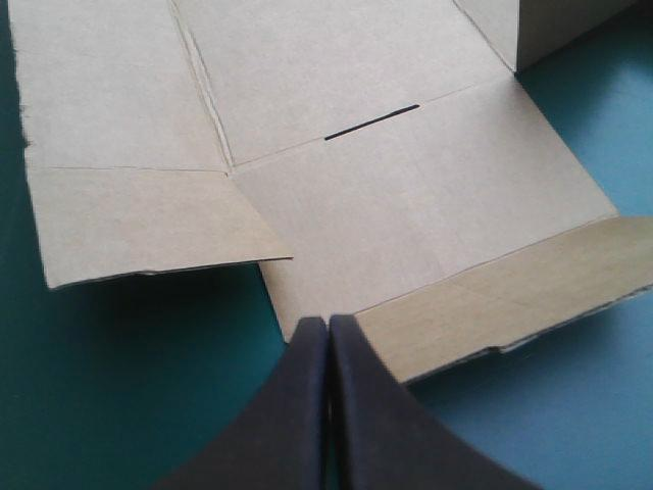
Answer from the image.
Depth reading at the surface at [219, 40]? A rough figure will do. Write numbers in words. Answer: thirty-five centimetres
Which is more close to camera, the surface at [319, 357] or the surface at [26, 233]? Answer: the surface at [319, 357]
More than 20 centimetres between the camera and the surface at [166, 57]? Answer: yes
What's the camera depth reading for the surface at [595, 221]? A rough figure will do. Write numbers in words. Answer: twenty-six centimetres
